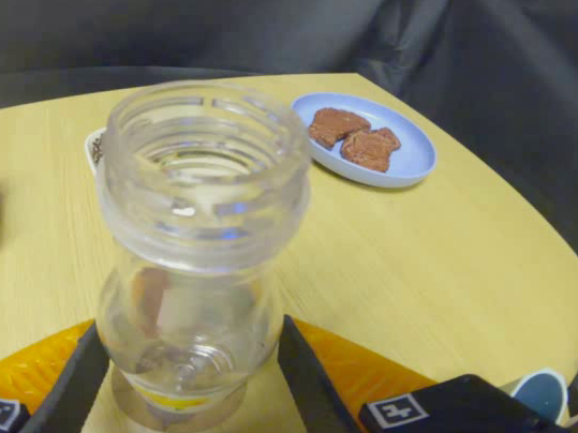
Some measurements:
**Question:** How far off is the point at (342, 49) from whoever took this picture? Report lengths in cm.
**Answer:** It's about 71.7 cm away.

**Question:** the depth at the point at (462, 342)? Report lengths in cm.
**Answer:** Somewhere near 26.8 cm.

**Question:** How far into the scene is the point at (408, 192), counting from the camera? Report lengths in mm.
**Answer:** Close to 407 mm.

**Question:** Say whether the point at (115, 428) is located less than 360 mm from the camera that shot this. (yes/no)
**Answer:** yes

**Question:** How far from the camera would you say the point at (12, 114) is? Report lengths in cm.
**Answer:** The depth is 32.1 cm.

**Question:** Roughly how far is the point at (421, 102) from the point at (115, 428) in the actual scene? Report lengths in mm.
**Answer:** Roughly 1121 mm.

